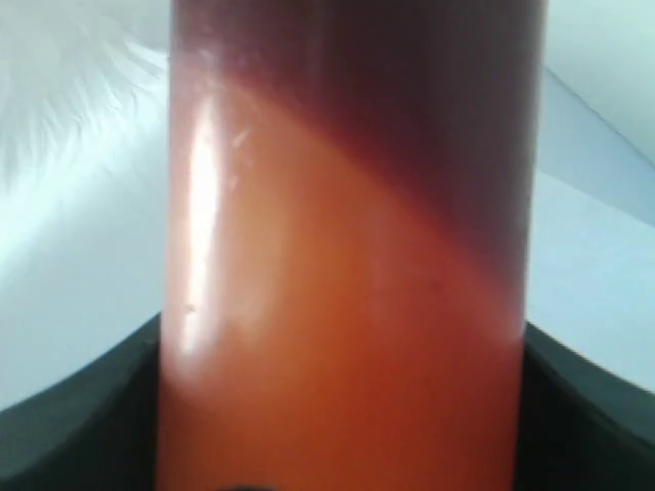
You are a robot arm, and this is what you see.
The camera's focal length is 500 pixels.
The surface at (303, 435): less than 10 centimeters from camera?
yes
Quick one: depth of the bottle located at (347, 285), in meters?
0.074 meters.
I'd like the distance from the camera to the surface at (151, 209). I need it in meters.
Approximately 0.328 meters.
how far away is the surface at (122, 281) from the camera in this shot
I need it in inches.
The camera is 12.6 inches from the surface at (122, 281).
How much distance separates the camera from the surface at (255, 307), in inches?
Looks like 3.0 inches.
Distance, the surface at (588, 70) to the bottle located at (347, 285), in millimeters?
It comes to 396 millimeters.
